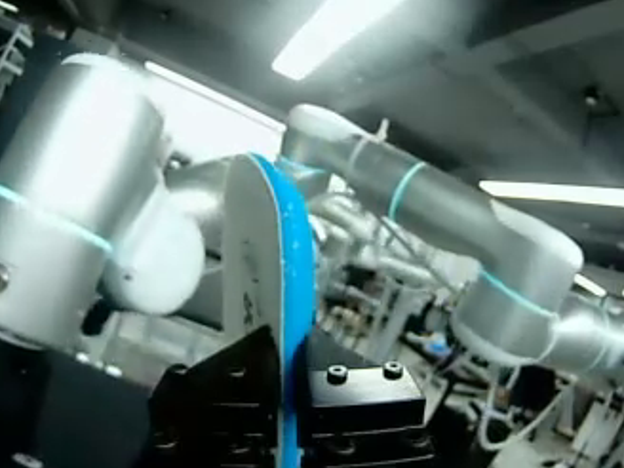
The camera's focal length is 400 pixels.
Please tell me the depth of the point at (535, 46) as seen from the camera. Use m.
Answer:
2.033 metres
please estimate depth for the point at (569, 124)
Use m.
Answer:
2.951 metres
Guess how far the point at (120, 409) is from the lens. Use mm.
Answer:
632 millimetres
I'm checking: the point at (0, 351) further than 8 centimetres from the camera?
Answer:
yep
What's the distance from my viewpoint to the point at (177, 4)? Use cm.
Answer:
345.4 centimetres
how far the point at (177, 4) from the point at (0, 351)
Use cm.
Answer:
422.1 centimetres
